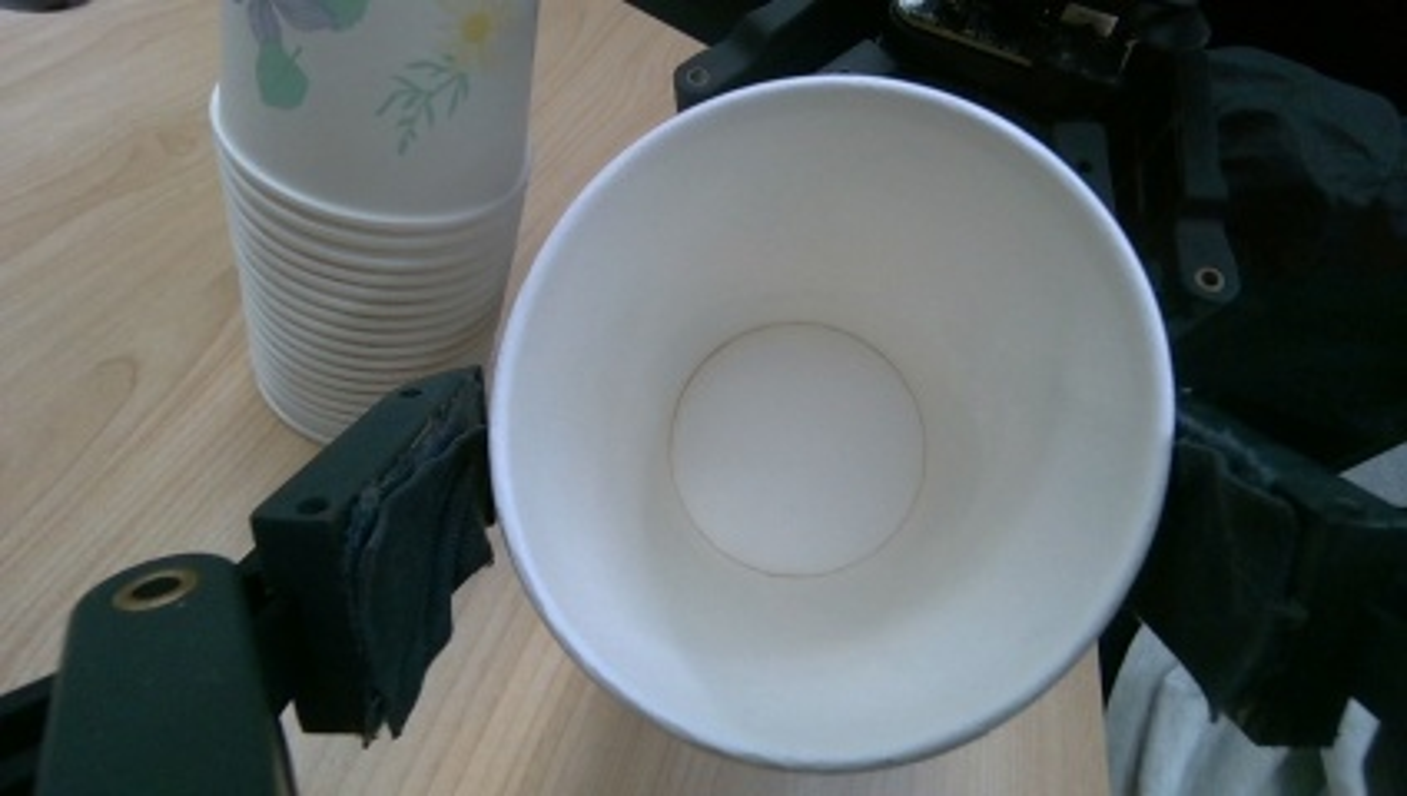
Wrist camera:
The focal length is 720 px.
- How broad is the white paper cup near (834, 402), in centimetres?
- 7.3 centimetres.
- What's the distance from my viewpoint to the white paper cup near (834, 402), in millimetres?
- 124 millimetres.
